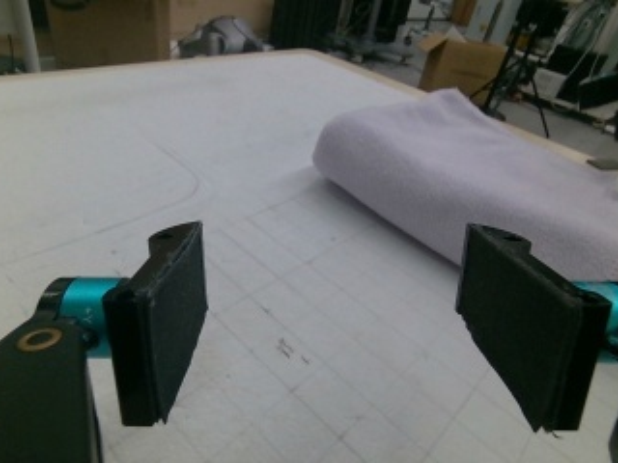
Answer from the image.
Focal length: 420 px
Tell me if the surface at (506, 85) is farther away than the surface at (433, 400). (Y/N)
Y

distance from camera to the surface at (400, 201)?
The depth is 240 mm.

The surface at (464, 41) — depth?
Approximately 2594 mm.

